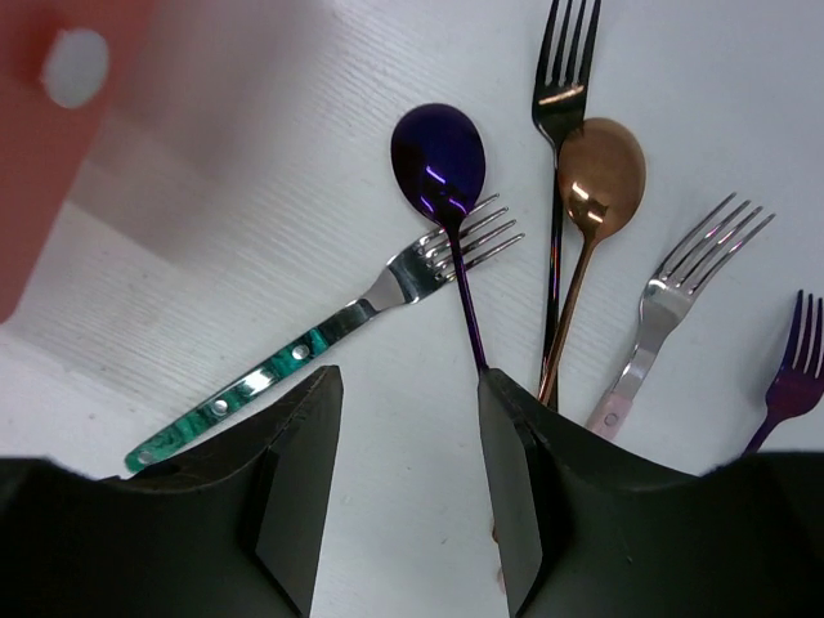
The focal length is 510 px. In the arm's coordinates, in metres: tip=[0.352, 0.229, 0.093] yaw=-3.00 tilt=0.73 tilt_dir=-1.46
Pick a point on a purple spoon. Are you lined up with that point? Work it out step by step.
Purple spoon: at (438, 161)
Where the gripper would land if lowered straight down: (405, 327)
Error right in the image ~ 0.015 m
Error up in the image ~ 0.075 m
Image right, in the arm's axes = (cos(yaw), sin(yaw)) = (cos(-3.00), sin(-3.00)) = (-0.990, -0.141)
Image up, in the arm's axes = (-sin(yaw), cos(yaw)) = (0.141, -0.990)
Move = error right * image right + error up * image up = 0.015 * (-0.990, -0.141) + 0.075 * (0.141, -0.990) = (-0.004, -0.076) m
Goal = tip + move = (0.352, 0.229) + (-0.004, -0.076) = (0.348, 0.153) m
Length of the move = sqrt((-0.004)**2 + (-0.076)**2) = 0.076 m
Lined up (within 0.02 m)? 0.076 >= 0.02, so no
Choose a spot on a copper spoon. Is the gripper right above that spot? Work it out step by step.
Copper spoon: at (600, 161)
Where the gripper would land if lowered straight down: (405, 327)
Error right in the image ~ 0.086 m
Error up in the image ~ 0.075 m
Image right, in the arm's axes = (cos(yaw), sin(yaw)) = (cos(-3.00), sin(-3.00)) = (-0.990, -0.141)
Image up, in the arm's axes = (-sin(yaw), cos(yaw)) = (0.141, -0.990)
Move = error right * image right + error up * image up = 0.086 * (-0.990, -0.141) + 0.075 * (0.141, -0.990) = (-0.075, -0.086) m
Goal = tip + move = (0.352, 0.229) + (-0.075, -0.086) = (0.277, 0.143) m
Length of the move = sqrt((-0.075)**2 + (-0.086)**2) = 0.114 m
Lined up (within 0.02 m)? 0.114 >= 0.02, so no
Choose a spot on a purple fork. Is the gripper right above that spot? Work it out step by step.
Purple fork: at (786, 367)
Where the gripper would land if lowered straight down: (405, 327)
Error right in the image ~ 0.173 m
Error up in the image ~ -0.018 m
Image right, in the arm's axes = (cos(yaw), sin(yaw)) = (cos(-3.00), sin(-3.00)) = (-0.990, -0.141)
Image up, in the arm's axes = (-sin(yaw), cos(yaw)) = (0.141, -0.990)
Move = error right * image right + error up * image up = 0.173 * (-0.990, -0.141) + (-0.018) * (0.141, -0.990) = (-0.174, -0.007) m
Goal = tip + move = (0.352, 0.229) + (-0.174, -0.007) = (0.178, 0.222) m
Length of the move = sqrt((-0.174)**2 + (-0.007)**2) = 0.174 m
Lined up (within 0.02 m)? 0.174 >= 0.02, so no
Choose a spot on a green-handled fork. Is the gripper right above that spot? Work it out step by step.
Green-handled fork: at (322, 337)
Where the gripper would land if lowered straight down: (405, 327)
Error right in the image ~ -0.038 m
Error up in the image ~ -0.004 m
Image right, in the arm's axes = (cos(yaw), sin(yaw)) = (cos(-3.00), sin(-3.00)) = (-0.990, -0.141)
Image up, in the arm's axes = (-sin(yaw), cos(yaw)) = (0.141, -0.990)
Move = error right * image right + error up * image up = -0.038 * (-0.990, -0.141) + (-0.004) * (0.141, -0.990) = (0.037, 0.009) m
Goal = tip + move = (0.352, 0.229) + (0.037, 0.009) = (0.389, 0.238) m
Length of the move = sqrt(0.037**2 + 0.009**2) = 0.038 m
Lined up (within 0.02 m)? 0.038 >= 0.02, so no
